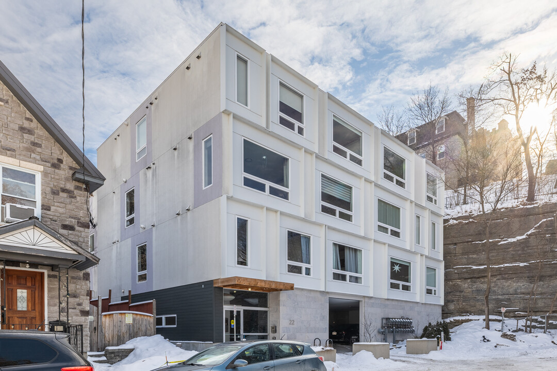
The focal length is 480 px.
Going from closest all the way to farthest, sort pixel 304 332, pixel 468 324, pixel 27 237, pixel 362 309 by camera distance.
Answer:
pixel 27 237 → pixel 304 332 → pixel 362 309 → pixel 468 324

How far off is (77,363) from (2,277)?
8.20 metres

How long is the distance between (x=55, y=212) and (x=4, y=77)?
4.21 meters

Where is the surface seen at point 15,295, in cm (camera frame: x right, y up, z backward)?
(-745, -311, -1371)

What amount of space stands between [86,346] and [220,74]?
1032 centimetres

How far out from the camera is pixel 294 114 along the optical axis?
70.2 ft

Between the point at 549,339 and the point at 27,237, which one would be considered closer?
the point at 27,237

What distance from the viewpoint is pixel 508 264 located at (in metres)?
31.1

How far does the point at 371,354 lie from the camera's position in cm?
1802

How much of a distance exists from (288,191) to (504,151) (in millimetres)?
26450

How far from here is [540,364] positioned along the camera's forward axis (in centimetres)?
1681

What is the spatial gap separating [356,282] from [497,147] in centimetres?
2389

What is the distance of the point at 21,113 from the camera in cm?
1458

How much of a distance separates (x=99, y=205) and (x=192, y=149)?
10.4m

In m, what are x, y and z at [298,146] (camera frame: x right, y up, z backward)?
(0.86, 1.71, -21.03)

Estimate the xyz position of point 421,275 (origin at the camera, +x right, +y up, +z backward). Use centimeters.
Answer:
(864, -546, -2925)

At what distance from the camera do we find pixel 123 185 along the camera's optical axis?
2491 cm

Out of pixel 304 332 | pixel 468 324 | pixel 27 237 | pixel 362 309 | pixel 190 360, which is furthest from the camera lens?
pixel 468 324

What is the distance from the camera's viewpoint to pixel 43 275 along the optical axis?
47.2 feet

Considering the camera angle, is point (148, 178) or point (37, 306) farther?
point (148, 178)

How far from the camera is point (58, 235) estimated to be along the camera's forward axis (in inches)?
522

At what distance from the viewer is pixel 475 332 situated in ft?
87.7
